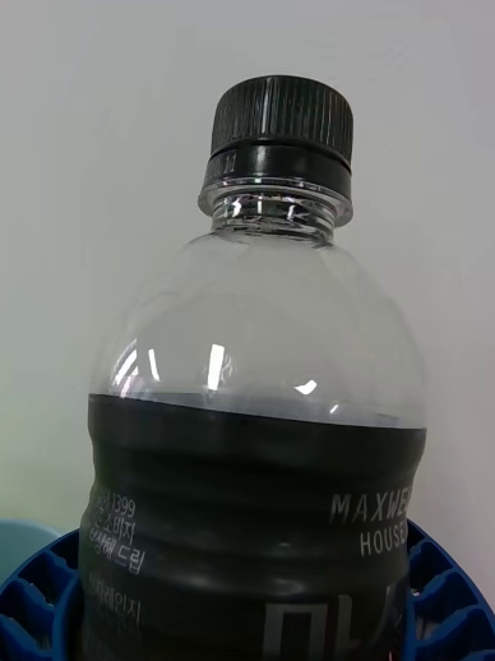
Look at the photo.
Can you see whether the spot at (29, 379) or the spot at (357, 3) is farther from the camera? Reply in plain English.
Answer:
The spot at (29, 379), it's more distant.
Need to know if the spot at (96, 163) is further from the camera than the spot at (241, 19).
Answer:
yes
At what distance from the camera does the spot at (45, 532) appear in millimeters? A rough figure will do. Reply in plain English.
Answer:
Its depth is about 256 millimeters.
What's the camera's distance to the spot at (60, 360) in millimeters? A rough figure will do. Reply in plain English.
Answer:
Depth: 356 millimeters.
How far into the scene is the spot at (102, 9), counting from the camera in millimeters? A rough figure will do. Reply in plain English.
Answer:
282 millimeters from the camera.
